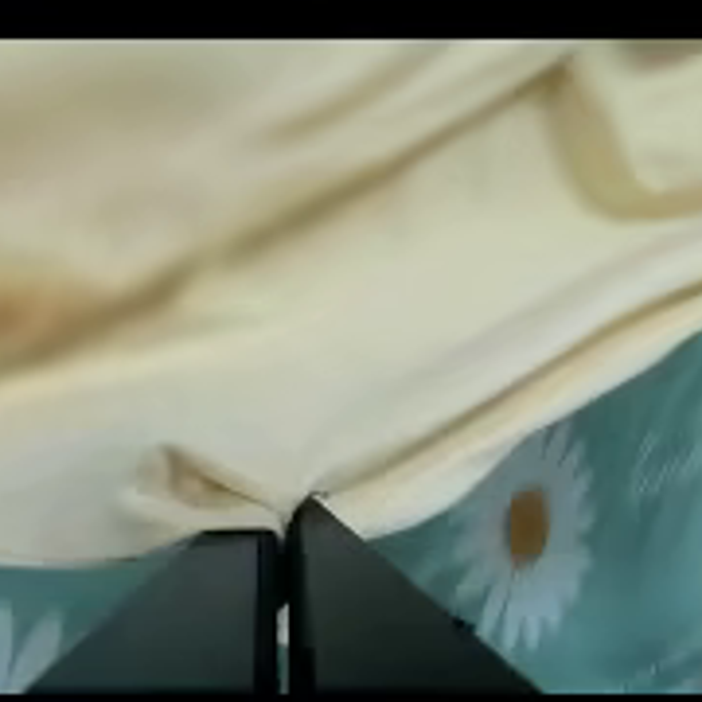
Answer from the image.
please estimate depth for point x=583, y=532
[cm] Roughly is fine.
56 cm

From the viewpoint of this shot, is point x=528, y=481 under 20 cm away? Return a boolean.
false

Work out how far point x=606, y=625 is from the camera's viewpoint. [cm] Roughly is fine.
57 cm

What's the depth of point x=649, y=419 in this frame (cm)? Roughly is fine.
59 cm

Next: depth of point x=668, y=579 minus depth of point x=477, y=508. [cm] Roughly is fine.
11 cm

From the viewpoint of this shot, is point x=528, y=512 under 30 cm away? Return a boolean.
false

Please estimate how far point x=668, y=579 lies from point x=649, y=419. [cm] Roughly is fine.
11 cm

